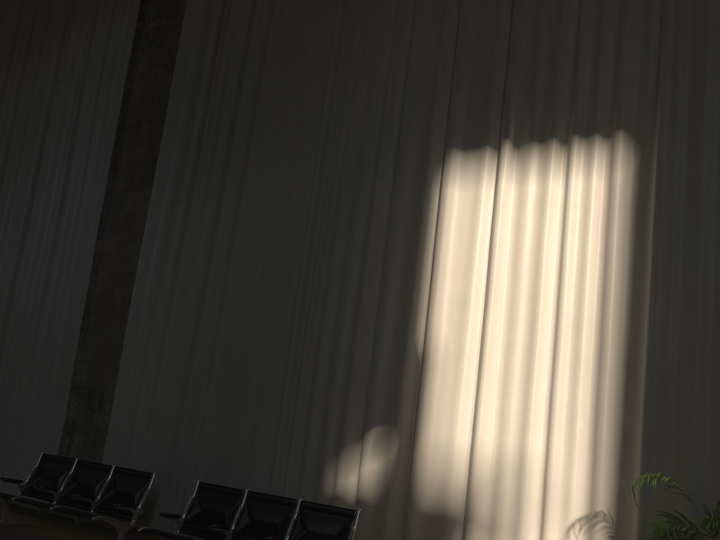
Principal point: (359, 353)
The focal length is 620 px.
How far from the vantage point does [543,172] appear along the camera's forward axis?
19.2 feet

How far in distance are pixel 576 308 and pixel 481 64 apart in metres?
2.79

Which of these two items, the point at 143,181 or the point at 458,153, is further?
the point at 143,181

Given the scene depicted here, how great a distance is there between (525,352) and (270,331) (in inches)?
112

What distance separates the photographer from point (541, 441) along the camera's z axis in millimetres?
5469

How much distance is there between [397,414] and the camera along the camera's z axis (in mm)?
6038

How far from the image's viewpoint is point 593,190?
559 centimetres

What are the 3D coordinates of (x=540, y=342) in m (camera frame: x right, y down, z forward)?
(1.63, -0.10, 5.57)

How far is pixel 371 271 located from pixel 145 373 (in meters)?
3.29

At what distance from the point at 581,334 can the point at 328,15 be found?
16.1 ft

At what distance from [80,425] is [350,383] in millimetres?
4216

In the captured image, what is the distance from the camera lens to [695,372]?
4.95 m

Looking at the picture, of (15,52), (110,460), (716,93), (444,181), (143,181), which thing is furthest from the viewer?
(15,52)

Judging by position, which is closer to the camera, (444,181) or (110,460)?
(444,181)

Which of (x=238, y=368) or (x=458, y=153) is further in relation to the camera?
(x=238, y=368)

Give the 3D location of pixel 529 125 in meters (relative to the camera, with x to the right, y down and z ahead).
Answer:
(1.64, -2.21, 5.99)

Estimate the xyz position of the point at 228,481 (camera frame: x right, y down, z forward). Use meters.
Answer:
(-1.45, 1.41, 6.84)

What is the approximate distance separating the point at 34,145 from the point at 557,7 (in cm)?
791

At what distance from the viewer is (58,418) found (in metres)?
8.33

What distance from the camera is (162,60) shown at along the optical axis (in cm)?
887

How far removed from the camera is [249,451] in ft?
22.4

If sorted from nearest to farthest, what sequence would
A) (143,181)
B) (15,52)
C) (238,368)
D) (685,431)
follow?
(685,431) → (238,368) → (143,181) → (15,52)

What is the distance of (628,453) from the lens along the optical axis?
16.8 feet
